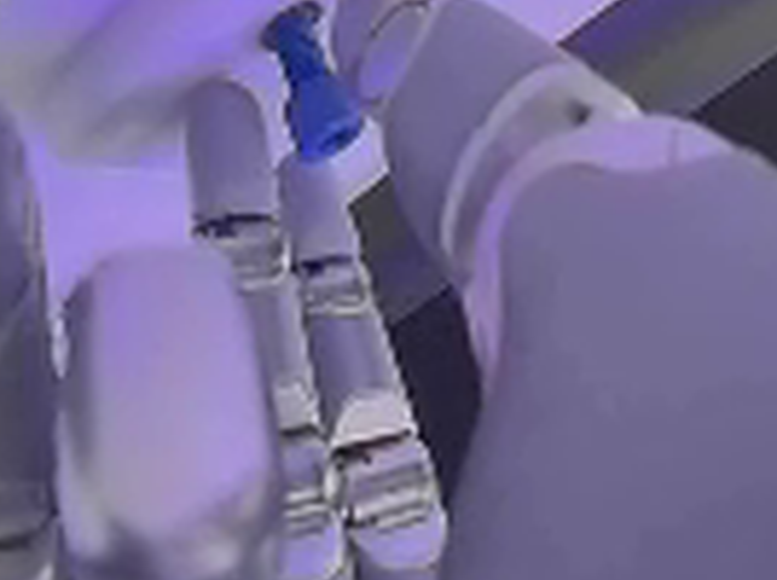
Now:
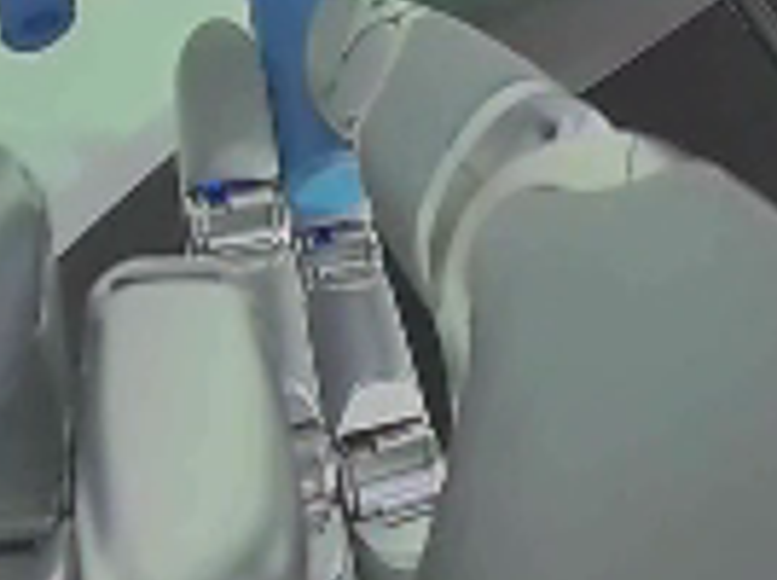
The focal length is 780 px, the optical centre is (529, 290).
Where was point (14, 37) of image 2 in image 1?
[308, 151]
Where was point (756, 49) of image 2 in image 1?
out of view
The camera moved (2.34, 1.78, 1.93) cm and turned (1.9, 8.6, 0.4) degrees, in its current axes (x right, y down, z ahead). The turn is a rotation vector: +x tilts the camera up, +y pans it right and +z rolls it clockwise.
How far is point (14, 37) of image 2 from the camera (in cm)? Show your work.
Same point in image 1: (308, 151)
Lens distortion: too large to triangulate
Estimated depth ≈ 10.4 cm
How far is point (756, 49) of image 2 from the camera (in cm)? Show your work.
Same point in image 1: out of view, so can't triangulate
Estimated depth ≈ 66.3 cm
